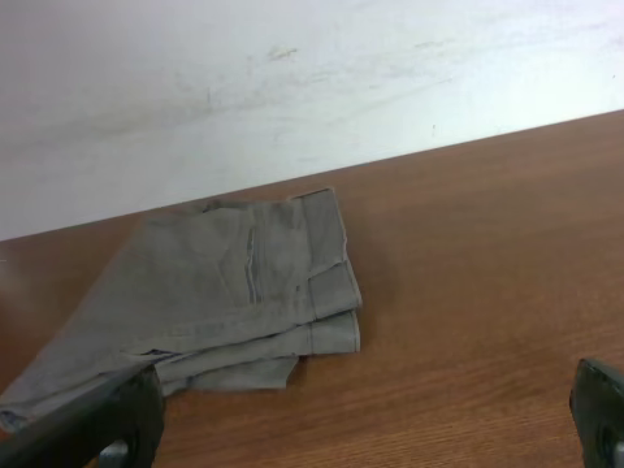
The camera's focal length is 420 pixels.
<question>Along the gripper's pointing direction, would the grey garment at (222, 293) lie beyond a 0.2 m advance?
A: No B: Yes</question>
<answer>B</answer>
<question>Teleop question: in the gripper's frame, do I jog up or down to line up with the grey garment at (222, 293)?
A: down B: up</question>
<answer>A</answer>
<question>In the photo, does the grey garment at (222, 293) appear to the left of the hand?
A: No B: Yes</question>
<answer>B</answer>
